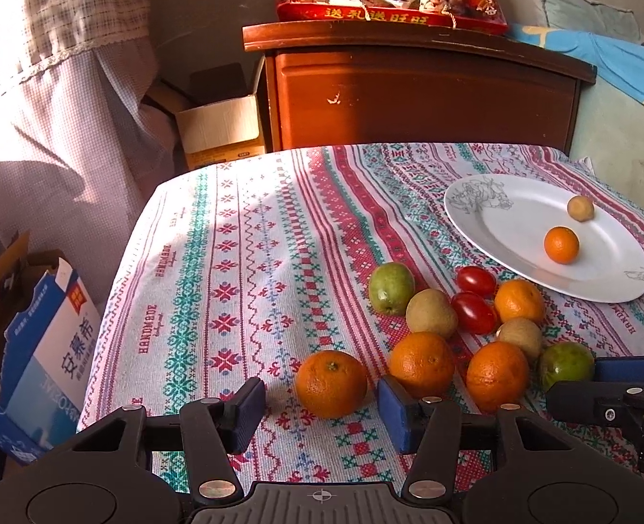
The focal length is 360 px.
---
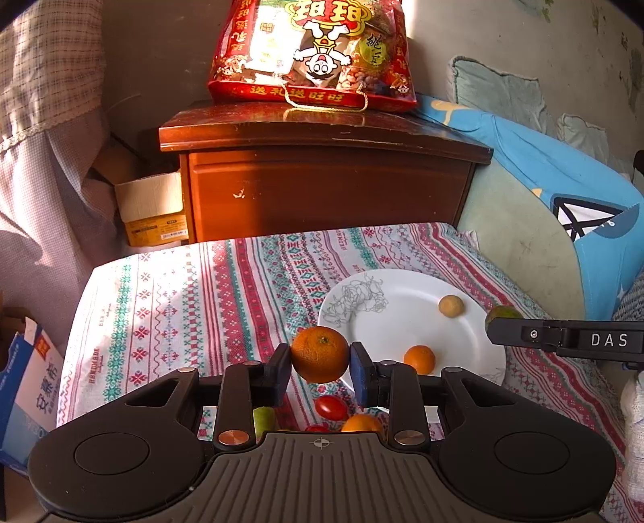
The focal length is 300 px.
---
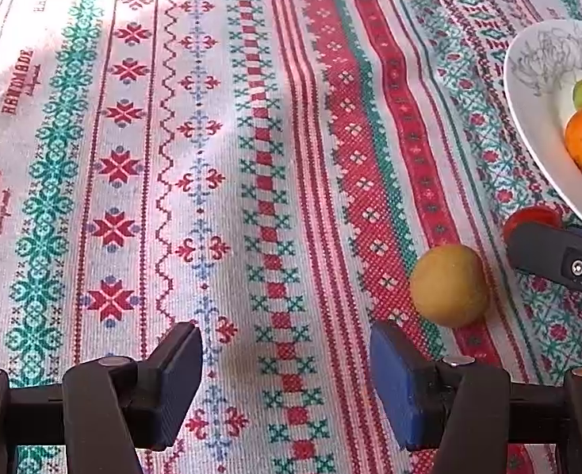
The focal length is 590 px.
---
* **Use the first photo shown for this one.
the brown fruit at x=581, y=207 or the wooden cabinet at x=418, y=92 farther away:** the wooden cabinet
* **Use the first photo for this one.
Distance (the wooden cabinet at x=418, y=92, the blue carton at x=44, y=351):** 21.4 in
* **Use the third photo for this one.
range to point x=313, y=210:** 8.9 in
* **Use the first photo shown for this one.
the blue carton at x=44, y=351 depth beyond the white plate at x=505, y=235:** 2.0 in
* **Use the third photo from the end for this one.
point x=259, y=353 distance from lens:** 7.2 in
